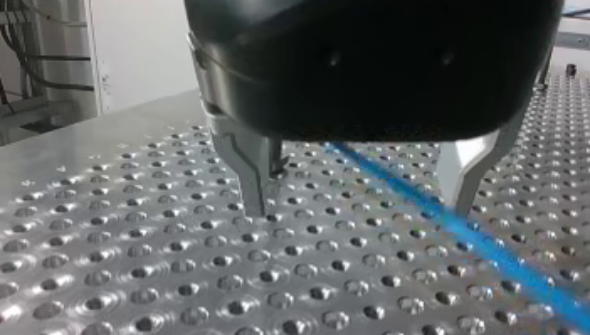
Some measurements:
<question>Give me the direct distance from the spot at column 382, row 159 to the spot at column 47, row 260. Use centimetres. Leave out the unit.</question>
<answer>18.2</answer>
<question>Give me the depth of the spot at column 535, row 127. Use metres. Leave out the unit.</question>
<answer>0.375</answer>
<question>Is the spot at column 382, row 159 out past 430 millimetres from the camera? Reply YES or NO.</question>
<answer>NO</answer>
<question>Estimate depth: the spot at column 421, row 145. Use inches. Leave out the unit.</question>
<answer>12.7</answer>
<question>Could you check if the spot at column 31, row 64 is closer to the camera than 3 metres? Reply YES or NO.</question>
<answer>YES</answer>
